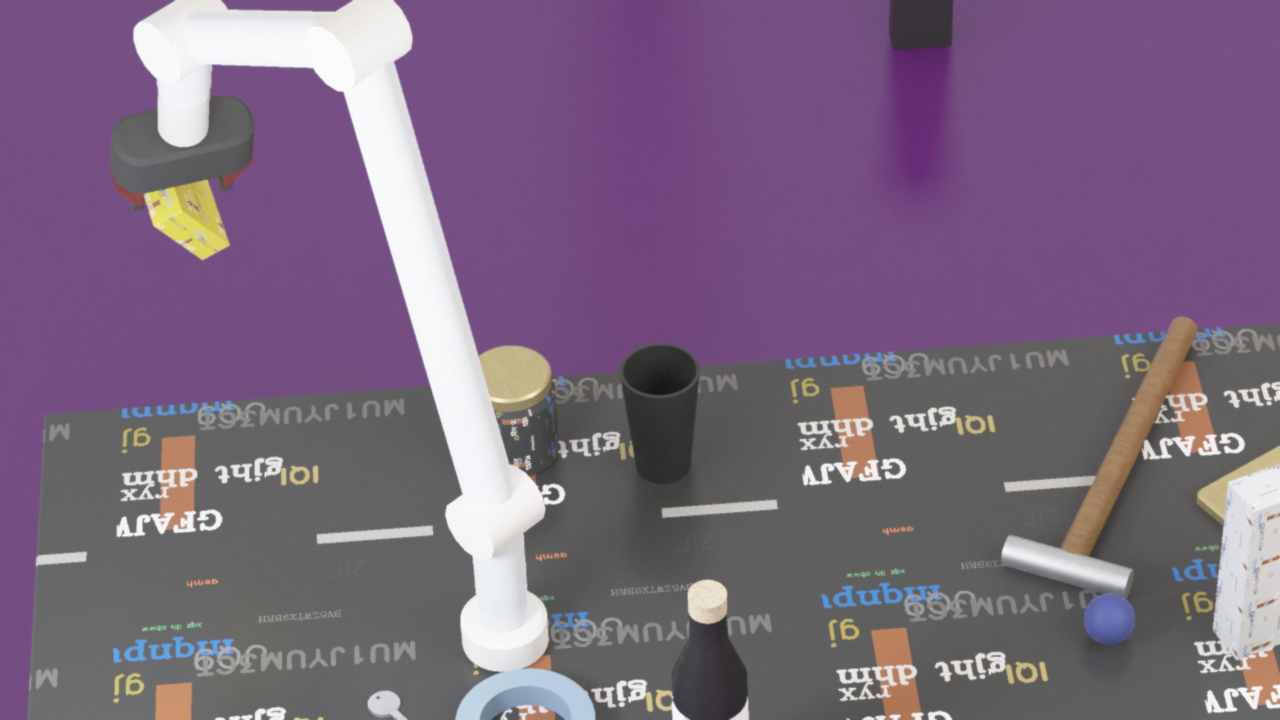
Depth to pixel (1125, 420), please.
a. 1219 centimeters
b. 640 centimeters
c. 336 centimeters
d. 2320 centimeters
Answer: c
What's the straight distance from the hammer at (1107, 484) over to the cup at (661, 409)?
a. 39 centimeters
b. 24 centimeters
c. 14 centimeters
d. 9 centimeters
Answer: a
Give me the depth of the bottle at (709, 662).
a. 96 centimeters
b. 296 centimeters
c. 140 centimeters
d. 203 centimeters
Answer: b
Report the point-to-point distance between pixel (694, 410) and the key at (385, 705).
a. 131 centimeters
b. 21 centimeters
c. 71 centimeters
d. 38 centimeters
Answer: d
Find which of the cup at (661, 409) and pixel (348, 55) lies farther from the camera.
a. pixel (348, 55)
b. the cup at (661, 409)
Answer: b
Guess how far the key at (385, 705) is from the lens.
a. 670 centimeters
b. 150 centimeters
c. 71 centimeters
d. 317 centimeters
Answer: d
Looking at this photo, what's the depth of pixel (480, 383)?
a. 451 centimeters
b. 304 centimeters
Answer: b
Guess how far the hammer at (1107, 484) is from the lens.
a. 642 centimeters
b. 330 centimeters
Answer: b
